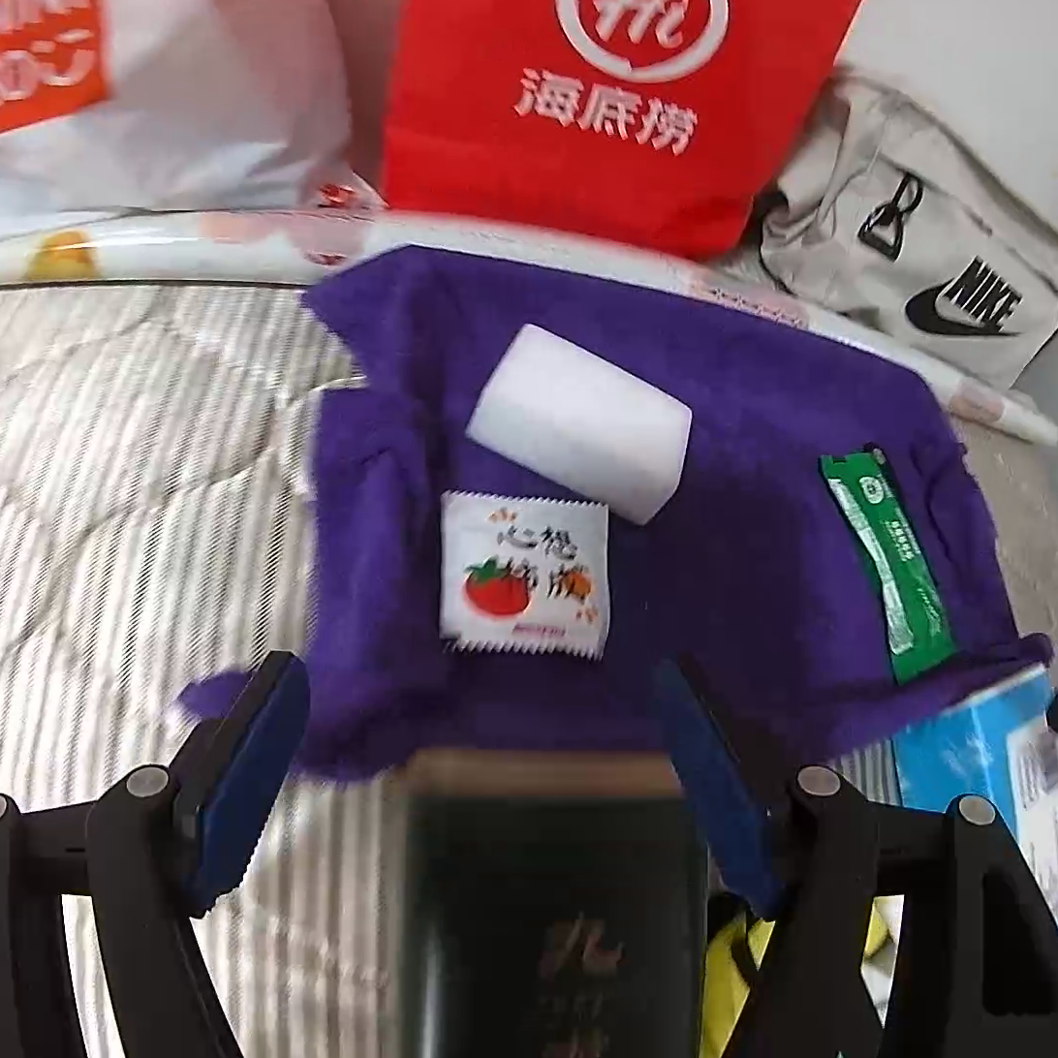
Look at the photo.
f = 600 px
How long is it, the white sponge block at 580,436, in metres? 0.081
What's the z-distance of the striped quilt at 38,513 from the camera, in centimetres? 19.2
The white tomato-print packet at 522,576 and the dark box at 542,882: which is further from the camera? white tomato-print packet
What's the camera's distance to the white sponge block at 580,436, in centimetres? 21.8
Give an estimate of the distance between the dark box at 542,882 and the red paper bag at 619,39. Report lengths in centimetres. 33.5
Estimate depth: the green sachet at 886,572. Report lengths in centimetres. 25.1
